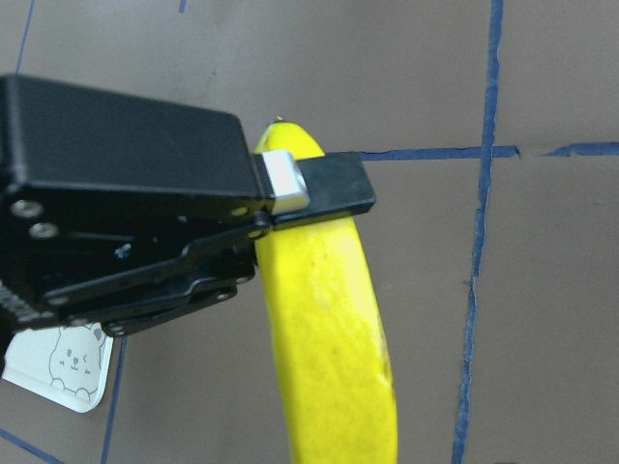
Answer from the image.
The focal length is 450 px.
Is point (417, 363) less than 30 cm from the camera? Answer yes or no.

No.

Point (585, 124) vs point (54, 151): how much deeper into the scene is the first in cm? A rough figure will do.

Looks like 24 cm.

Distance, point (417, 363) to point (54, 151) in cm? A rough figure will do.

It comes to 34 cm.

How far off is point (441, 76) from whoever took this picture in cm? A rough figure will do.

It's 40 cm away.

